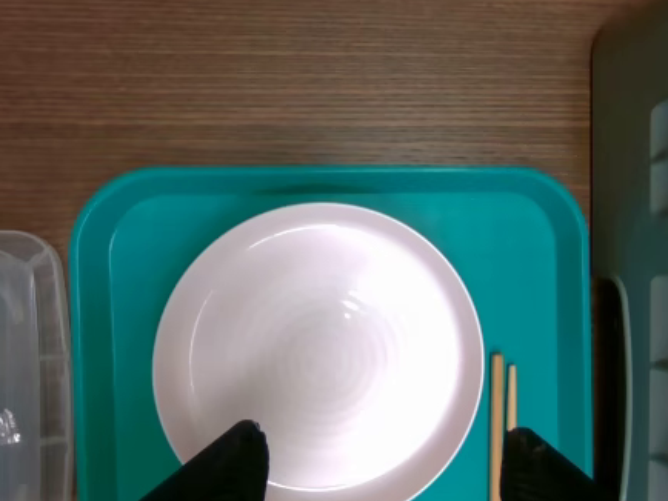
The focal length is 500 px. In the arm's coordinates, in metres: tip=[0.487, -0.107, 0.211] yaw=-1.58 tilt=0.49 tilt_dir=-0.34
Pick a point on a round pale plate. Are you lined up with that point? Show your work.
Round pale plate: pixel (317, 338)
Going straight down, the gripper lands at: (324, 329)
Error right in the image ≈ -0.004 m
Error up in the image ≈ -0.005 m
Image right, in the arm's axes = (cos(yaw), sin(yaw)) = (cos(-1.58), sin(-1.58)) = (-0.009, -1.000)
Image up, in the arm's axes = (-sin(yaw), cos(yaw)) = (1.000, -0.009)
Move = error right × image right + error up × image up = -0.004 × (-0.009, -1.000) + (-0.005) × (1.000, -0.009) = (-0.005, 0.004) m
Target = tip + move = (0.487, -0.107) + (-0.005, 0.004) = (0.482, -0.103) m
Length of the move = √((-0.005)² + 0.004²) = 0.006 m
Lined up (within 0.02 m)? 0.006 < 0.02, so yes
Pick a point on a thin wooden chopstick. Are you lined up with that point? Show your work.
Thin wooden chopstick: pixel (513, 368)
Going straight down, the gripper lands at: (324, 329)
Error right in the image ≈ 0.119 m
Error up in the image ≈ -0.026 m
Image right, in the arm's axes = (cos(yaw), sin(yaw)) = (cos(-1.58), sin(-1.58)) = (-0.009, -1.000)
Image up, in the arm's axes = (-sin(yaw), cos(yaw)) = (1.000, -0.009)
Move = error right × image right + error up × image up = 0.119 × (-0.009, -1.000) + (-0.026) × (1.000, -0.009) = (-0.027, -0.119) m
Target = tip + move = (0.487, -0.107) + (-0.027, -0.119) = (0.460, -0.226) m
Length of the move = √((-0.027)² + (-0.119)²) = 0.122 m
Lined up (within 0.02 m)? 0.122 ≥ 0.02, so no
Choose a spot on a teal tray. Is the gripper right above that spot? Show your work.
Teal tray: pixel (499, 217)
Going straight down, the gripper lands at: (324, 329)
Error right in the image ≈ 0.109 m
Error up in the image ≈ 0.070 m
Image right, in the arm's axes = (cos(yaw), sin(yaw)) = (cos(-1.58), sin(-1.58)) = (-0.009, -1.000)
Image up, in the arm's axes = (-sin(yaw), cos(yaw)) = (1.000, -0.009)
Move = error right × image right + error up × image up = 0.109 × (-0.009, -1.000) + 0.070 × (1.000, -0.009) = (0.069, -0.110) m
Target = tip + move = (0.487, -0.107) + (0.069, -0.110) = (0.556, -0.217) m
Length of the move = √(0.069² + (-0.110)²) = 0.130 m
Lined up (within 0.02 m)? 0.130 ≥ 0.02, so no
